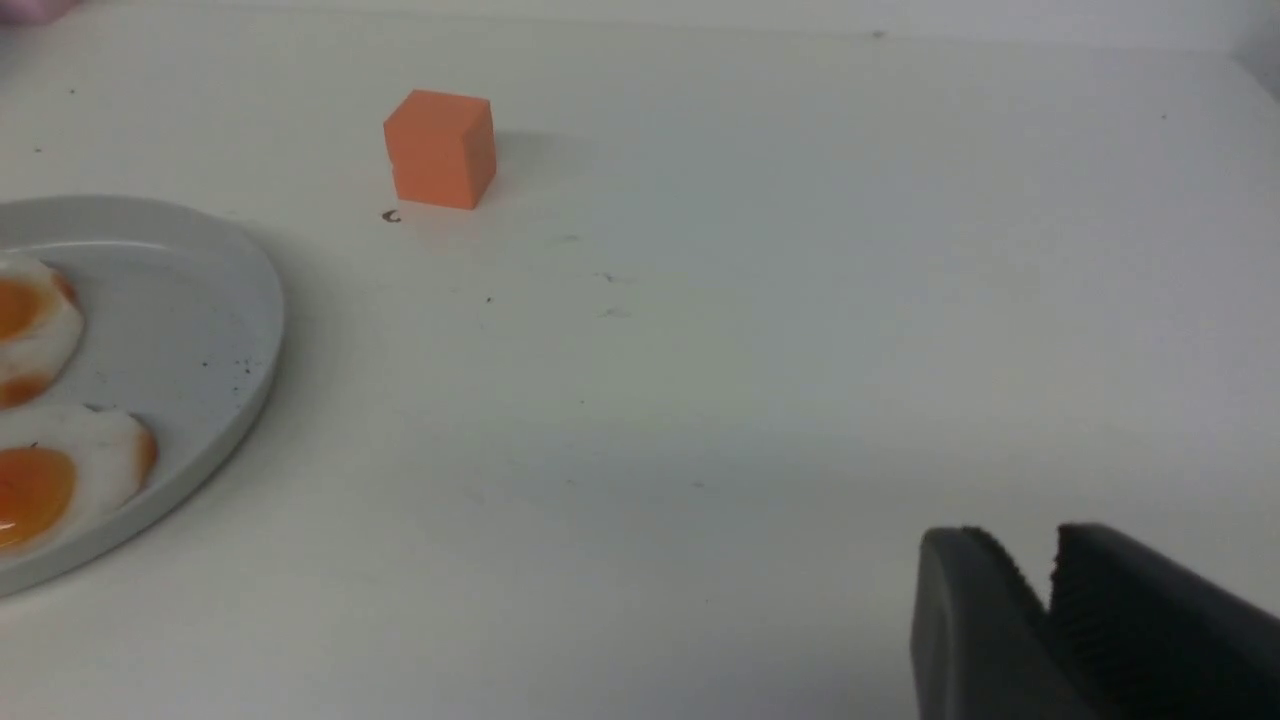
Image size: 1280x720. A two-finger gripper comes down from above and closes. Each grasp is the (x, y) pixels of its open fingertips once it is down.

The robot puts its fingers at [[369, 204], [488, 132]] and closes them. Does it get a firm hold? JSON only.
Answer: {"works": true}

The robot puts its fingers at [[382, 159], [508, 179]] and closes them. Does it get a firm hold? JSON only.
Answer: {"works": true}

